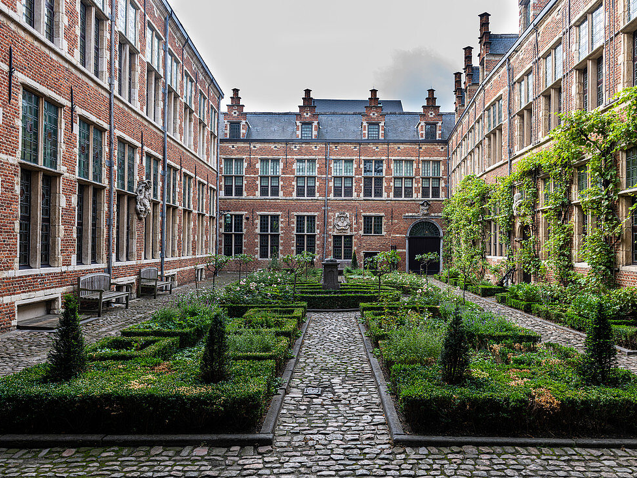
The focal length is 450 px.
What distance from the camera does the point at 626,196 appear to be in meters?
10.3

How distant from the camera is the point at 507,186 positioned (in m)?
16.6

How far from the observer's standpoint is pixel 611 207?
10.6 metres

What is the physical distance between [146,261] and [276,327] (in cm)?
892

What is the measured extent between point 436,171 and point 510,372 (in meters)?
25.0

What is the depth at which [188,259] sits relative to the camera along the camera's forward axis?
814 inches

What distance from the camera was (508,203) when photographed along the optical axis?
16.9 metres

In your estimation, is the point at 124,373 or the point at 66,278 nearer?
the point at 124,373

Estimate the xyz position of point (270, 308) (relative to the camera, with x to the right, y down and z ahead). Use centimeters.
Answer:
(-112, 163, 1060)

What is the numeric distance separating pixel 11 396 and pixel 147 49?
1434 cm

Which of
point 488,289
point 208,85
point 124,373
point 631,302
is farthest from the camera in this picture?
point 208,85

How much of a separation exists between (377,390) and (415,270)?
78.2 feet

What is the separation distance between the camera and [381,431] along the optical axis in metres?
4.44

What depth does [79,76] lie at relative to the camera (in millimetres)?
11508

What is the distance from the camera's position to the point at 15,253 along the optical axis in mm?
9172

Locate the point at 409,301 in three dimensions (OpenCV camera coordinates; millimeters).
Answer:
(2298, 1585, 11393)

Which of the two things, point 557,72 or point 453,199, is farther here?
point 453,199

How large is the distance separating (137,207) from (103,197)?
2044 millimetres

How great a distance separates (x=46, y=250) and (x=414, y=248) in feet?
72.7

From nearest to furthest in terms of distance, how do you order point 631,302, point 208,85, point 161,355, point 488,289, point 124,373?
1. point 124,373
2. point 161,355
3. point 631,302
4. point 488,289
5. point 208,85

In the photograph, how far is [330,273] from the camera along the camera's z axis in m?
15.1

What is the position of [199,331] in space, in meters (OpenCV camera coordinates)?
(-2.15, 1.69, 8.28)

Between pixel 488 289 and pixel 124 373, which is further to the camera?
pixel 488 289
